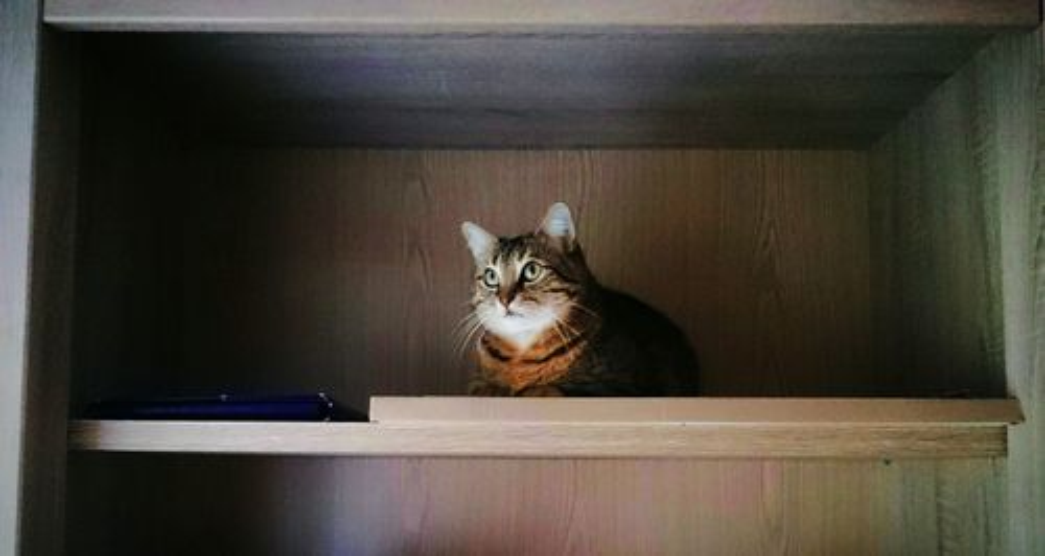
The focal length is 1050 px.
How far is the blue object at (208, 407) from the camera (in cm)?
83.8
